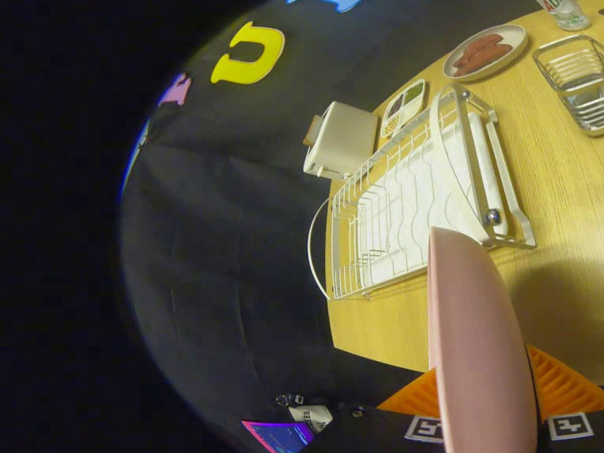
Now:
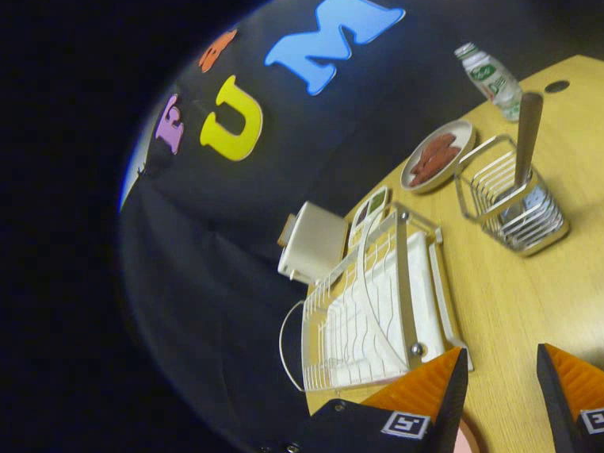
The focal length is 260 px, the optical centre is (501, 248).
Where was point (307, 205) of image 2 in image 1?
[334, 104]
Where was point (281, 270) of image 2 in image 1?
[308, 169]
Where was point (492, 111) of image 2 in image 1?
[545, 20]
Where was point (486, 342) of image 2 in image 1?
[550, 216]
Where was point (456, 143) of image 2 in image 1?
[505, 42]
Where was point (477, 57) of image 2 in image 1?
out of view
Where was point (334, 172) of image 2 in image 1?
[364, 72]
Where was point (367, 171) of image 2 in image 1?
[400, 69]
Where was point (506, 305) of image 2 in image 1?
[573, 181]
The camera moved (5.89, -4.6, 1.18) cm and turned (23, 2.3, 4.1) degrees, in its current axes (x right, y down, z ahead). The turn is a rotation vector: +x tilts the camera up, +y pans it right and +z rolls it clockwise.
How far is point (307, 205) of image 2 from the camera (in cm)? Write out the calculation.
Match in image 1: (334, 104)
Lens distortion: too large to triangulate
Estimated depth ≈ 54.4 cm
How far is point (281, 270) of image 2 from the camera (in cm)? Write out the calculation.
Match in image 1: (308, 169)
Lens distortion: too large to triangulate
Estimated depth ≈ 46.1 cm
